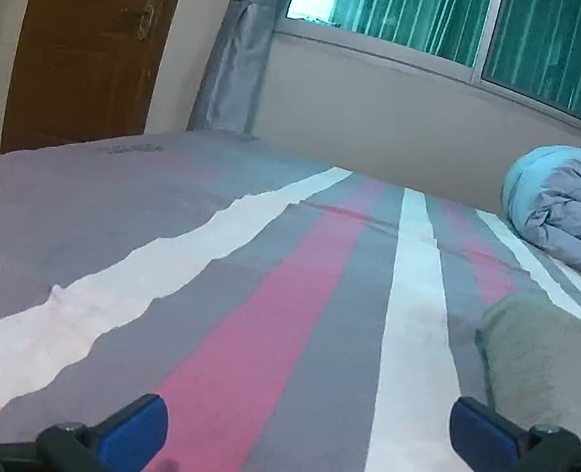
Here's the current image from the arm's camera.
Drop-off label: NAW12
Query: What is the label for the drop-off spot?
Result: The drop-off label is NAW12.
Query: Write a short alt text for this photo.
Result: Striped bed beside a curtained window
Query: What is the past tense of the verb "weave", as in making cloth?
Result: Wove
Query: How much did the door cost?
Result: I can't tell the door's price from a photo.
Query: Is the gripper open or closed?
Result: The gripper is open, with its two fingers well apart.
Query: What is the depth value of the brown door at 99,2? Spell it out.
Result: Six feet.
Query: For the log: distance between the striped bed at 259,303 and the surface at 470,90? Spell it out.
Result: Five feet.
